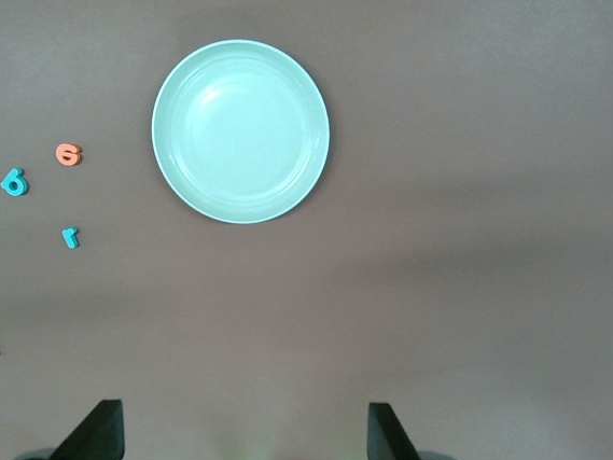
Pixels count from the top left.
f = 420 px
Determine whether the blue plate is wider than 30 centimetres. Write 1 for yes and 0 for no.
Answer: 0
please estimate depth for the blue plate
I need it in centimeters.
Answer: approx. 48 centimetres
